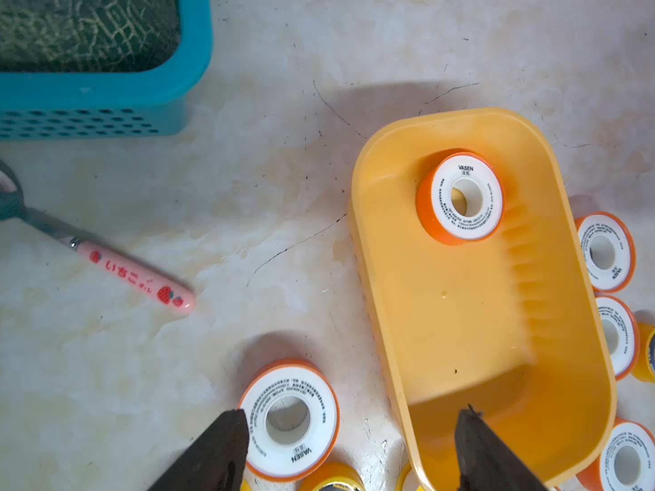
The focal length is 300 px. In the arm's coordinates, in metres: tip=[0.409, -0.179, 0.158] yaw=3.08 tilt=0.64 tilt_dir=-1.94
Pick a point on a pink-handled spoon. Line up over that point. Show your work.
Pink-handled spoon: at (49, 229)
Where the gripper would land: (305, 363)
Error right in the picture: about -0.168 m
Error up in the picture: about 0.084 m
Picture right, in the arm's axes = (cos(yaw), sin(yaw)) = (cos(3.08), sin(3.08)) = (-0.998, 0.062)
Picture up, in the arm's axes = (-sin(yaw), cos(yaw)) = (-0.062, -0.998)
Move = error right * picture right + error up * picture up = -0.168 * (-0.998, 0.062) + 0.084 * (-0.062, -0.998) = (0.162, -0.094) m
Target = tip + move = (0.409, -0.179) + (0.162, -0.094) = (0.571, -0.273) m
Distance to move = sqrt(0.162^2 + (-0.094)^2) = 0.187 m
Lined up to begin with (within 0.02 m)? 0.187 >= 0.02, so no
